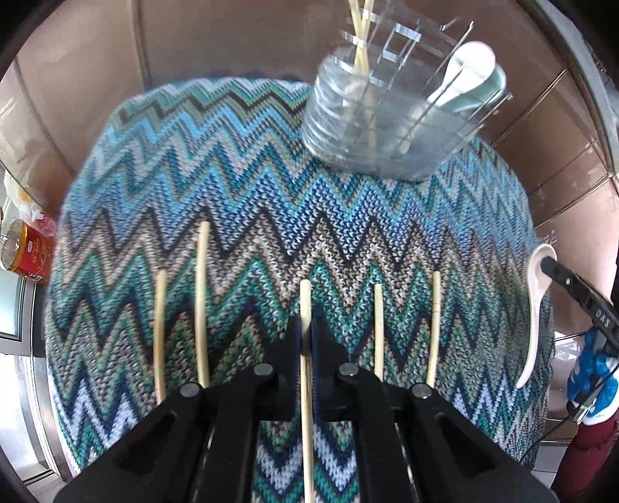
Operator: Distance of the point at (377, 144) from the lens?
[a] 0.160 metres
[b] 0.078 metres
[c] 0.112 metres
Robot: [a] 0.160 metres
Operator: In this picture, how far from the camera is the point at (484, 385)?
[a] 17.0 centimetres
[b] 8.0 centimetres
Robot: [a] 17.0 centimetres
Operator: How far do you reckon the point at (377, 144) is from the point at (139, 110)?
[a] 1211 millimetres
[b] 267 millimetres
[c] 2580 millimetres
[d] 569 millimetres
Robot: [b] 267 millimetres
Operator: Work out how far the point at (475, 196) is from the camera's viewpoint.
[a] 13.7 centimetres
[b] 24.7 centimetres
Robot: [b] 24.7 centimetres
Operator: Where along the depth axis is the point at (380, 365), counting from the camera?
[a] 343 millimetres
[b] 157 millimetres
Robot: [b] 157 millimetres
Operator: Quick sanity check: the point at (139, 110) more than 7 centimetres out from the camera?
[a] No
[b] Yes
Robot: [b] Yes
